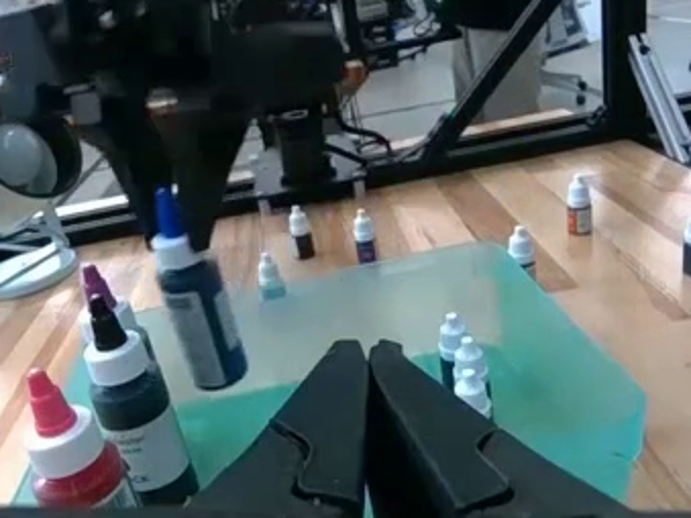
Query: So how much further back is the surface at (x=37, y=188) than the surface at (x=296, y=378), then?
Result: 20.3 centimeters
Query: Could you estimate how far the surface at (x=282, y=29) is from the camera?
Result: 29.4 centimeters
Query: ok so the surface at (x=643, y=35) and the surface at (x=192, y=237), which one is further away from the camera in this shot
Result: the surface at (x=643, y=35)
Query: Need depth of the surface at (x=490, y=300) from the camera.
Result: 42.2 centimeters
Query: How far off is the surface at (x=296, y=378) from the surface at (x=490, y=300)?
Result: 13.4 centimeters
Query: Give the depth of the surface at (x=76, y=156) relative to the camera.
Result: 65.3 centimeters
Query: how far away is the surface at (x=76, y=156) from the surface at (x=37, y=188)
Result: 5.1 centimeters
